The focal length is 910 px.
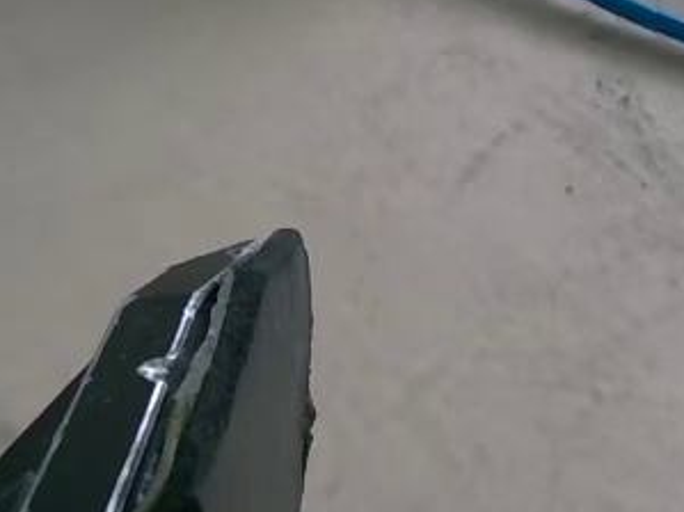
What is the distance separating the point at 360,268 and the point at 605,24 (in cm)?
8.2

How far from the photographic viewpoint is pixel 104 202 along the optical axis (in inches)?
7.21

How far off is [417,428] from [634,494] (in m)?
0.037

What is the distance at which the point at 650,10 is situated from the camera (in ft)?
0.630

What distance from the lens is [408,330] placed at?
16.6cm

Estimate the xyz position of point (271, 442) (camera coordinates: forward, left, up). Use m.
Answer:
(0.082, 0.006, -0.016)

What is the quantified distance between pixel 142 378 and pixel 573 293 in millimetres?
111

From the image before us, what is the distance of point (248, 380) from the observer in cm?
7.5

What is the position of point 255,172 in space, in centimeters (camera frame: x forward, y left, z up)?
(18.4, 1.7, 1.7)

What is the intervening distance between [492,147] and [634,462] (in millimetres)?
68

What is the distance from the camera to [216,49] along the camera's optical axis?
20.0 cm

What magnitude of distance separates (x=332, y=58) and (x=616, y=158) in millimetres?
65

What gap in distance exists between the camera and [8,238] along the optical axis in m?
0.181

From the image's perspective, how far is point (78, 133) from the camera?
0.192 meters

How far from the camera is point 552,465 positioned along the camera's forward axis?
0.152m

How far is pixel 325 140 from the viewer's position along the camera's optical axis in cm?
18.7

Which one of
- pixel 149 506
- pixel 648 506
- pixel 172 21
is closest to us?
pixel 149 506

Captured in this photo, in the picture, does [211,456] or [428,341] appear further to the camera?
[428,341]

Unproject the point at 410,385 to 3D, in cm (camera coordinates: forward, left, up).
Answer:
(16.0, -1.2, -2.2)

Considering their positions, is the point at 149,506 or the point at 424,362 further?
the point at 424,362

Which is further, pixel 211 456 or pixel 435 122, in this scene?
pixel 435 122

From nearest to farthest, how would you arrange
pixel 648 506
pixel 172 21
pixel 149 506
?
pixel 149 506 → pixel 648 506 → pixel 172 21

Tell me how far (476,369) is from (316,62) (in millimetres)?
78
